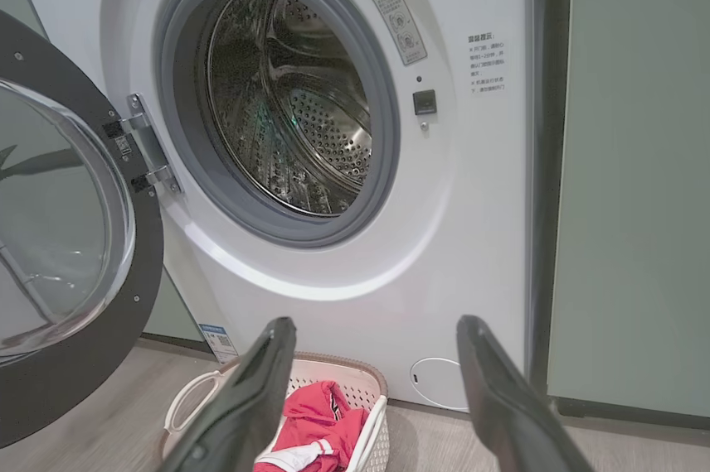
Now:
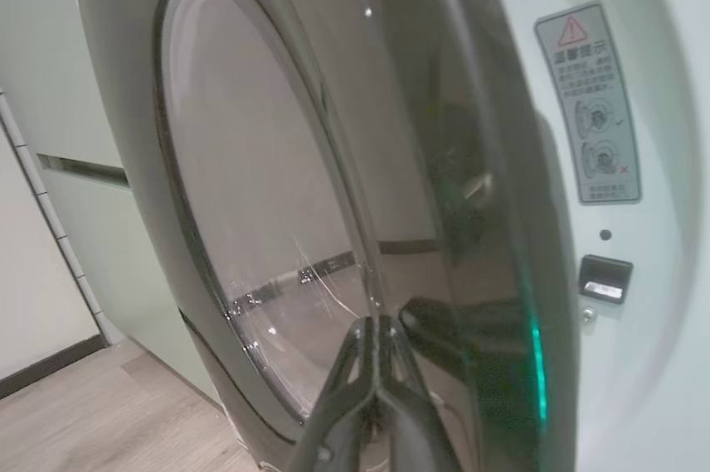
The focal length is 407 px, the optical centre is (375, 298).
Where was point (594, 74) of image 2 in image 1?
[392, 1]
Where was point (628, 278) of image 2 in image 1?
[434, 99]
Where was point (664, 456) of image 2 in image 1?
[476, 187]
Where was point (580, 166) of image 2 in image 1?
[398, 46]
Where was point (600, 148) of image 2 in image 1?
[404, 35]
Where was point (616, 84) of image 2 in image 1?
[402, 4]
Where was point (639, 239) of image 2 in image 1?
[433, 75]
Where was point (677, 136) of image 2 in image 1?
[428, 19]
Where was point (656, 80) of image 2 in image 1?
out of view
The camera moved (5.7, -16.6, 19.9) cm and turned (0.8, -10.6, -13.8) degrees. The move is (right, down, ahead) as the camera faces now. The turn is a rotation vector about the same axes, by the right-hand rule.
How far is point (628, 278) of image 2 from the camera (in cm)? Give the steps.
Match in image 1: (434, 99)
Lens distortion: small
With the camera's turn undone = (434, 99) rotated by (-0.8, 10.6, 13.8) degrees = (561, 125)
Parallax in y = 125 - 278 = -153 px
Pixels from centre = 125 - 298 = -173 px
Depth = (focal length · move down - pixels from centre · move ahead) / parallax = (407 · (-16.6) - (-173) · 19.9) / (-153) = (-6756.2 - (-3442.7)) / (-153) = -3313.5 / (-153) = 21.7 cm
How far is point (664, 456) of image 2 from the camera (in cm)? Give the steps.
Match in image 1: (476, 187)
Lens distortion: small
With the camera's turn undone = (476, 187) rotated by (-0.8, 10.6, 13.8) degrees = (585, 224)
Parallax in y = 224 - 456 = -232 px
Pixels from centre = 224 - 298 = -74 px
Depth = (focal length · move down - pixels from centre · move ahead) / parallax = (407 · (-16.6) - (-74) · 19.9) / (-232) = (-6756.2 - (-1472.6)) / (-232) = -5283.6 / (-232) = 22.8 cm
